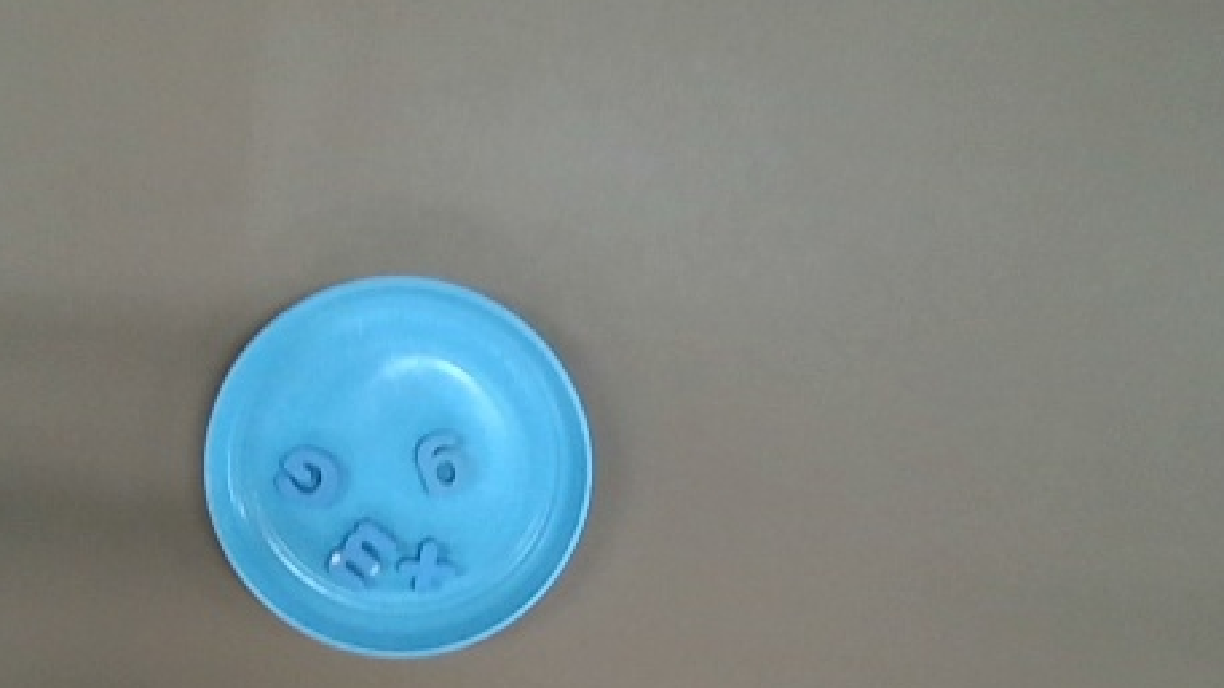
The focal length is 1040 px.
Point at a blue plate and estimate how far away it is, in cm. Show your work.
Position in the image: (397, 443)
Edge pixels: (204, 465), (590, 465)
Size in pixels = 590 − 204 = 386 px
Actual size ≈ 19.6 cm
Distance = focal length × actual size ÷ size in pixels = 1040 × 19.6 ÷ 386 = 52.8 cm
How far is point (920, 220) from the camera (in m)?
0.531
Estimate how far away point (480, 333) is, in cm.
52.4
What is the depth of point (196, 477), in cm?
54.9
